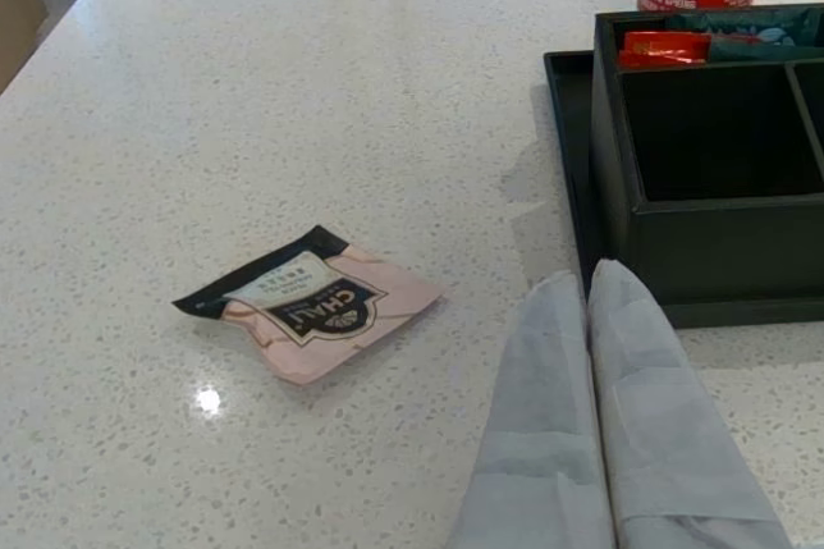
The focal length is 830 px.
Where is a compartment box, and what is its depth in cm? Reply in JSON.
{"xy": [805, 177], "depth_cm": 34.0}
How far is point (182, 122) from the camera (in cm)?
50.4
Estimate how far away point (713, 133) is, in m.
0.374
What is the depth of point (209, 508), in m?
0.312
